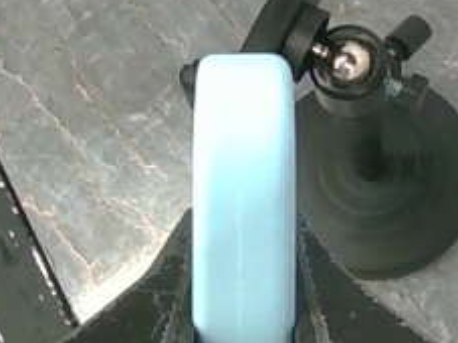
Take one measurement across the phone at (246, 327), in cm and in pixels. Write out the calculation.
Real size ≈ 1.2 cm
Edges: (194, 327), (293, 327)
Apparent size = 293 − 194 = 99 px
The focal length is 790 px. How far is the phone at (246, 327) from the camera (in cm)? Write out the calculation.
Distance from the camera = focal length × real size / apparent size = 790 × 1.2 / 99 = 9.6 cm
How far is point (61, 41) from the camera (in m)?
0.490
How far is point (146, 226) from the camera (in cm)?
44.3
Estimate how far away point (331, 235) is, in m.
0.418
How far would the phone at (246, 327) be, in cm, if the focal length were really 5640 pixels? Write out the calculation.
Distance from the camera = focal length × real size / apparent size = 5640 × 1.2 / 99 = 68.4 cm
